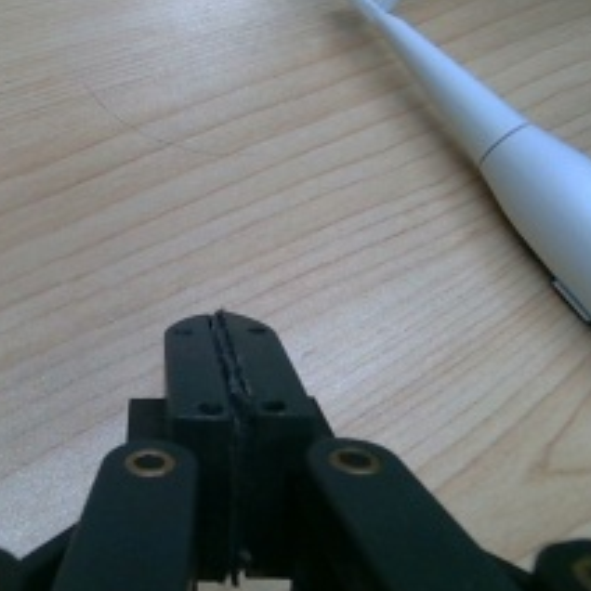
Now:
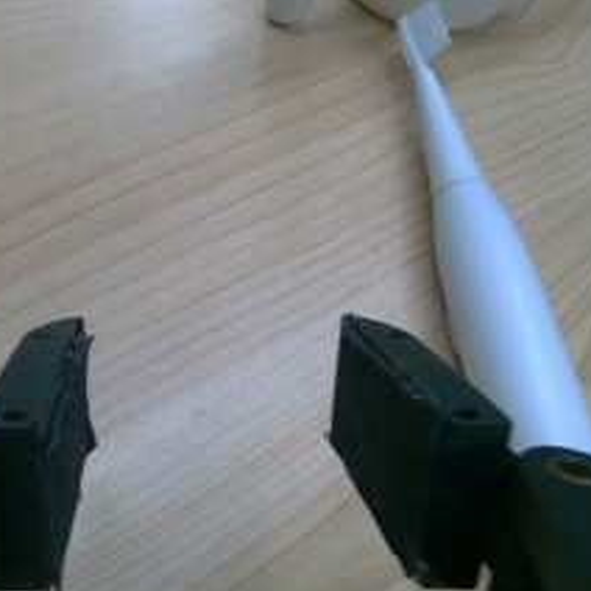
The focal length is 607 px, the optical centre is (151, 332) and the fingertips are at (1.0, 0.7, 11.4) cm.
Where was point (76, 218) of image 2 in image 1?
[168, 147]
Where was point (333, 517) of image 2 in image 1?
[464, 472]
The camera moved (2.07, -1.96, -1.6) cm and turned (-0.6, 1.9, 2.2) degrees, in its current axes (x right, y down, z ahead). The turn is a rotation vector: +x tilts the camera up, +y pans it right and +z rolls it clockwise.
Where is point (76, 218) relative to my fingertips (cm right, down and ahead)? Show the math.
Same point in image 1: (168, 147)
Lens distortion: small
Corrected for the turn = (168, 147) rotated by (0.6, -1.9, -2.2) degrees = (141, 140)
Parallax in y = 140 - 218 = -78 px
Pixels from centre = 140 - 332 = -192 px
Depth = (focal length * move down - pixels from centre * move ahead) / parallax = (607 * (-1.96) - (-192) * (-1.6)) / (-78) = (-1189.72 - 307.2) / (-78) = -1496.92 / (-78) = 19.2 cm
Right of the camera = (x - centre x) * depth / focal length = (76 - 151) * 19.2 / 607 = -2.4 cm
Down from the camera = (y - centre y) * depth / focal length = (218 - 332) * 19.2 / 607 = -3.6 cm
Offset = (right, down, depth) - fingertips = (-2.4, -3.6, 19.2) - (1.0, 0.7, 11.4) = (-3.4, -4.3, 7.8) cm
Between the fingers? no
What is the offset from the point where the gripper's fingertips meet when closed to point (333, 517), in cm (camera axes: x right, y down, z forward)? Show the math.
Same point in image 1: (464, 472)
Lens distortion: small
Corrected for the turn = (464, 472) rotated by (0.6, -1.9, -2.2) degrees = (443, 452)
Parallax in x = 443 - 333 = 110 px
Pixels from centre = 443 - 151 = 292 px
Depth = (focal length * move right - pixels from centre * move ahead) / parallax = (607 * 2.07 - 292 * (-1.6)) / 110 = (1256.49 - (-467.2)) / 110 = 1723.69 / 110 = 15.7 cm
Right of the camera = (x - centre x) * depth / focal length = (333 - 151) * 15.7 / 607 = 4.7 cm
Down from the camera = (y - centre y) * depth / focal length = (517 - 332) * 15.7 / 607 = 4.8 cm
Offset = (right, down, depth) - fingertips = (4.7, 4.8, 15.7) - (1.0, 0.7, 11.4) = (3.7, 4.1, 4.3) cm
Between the fingers? no
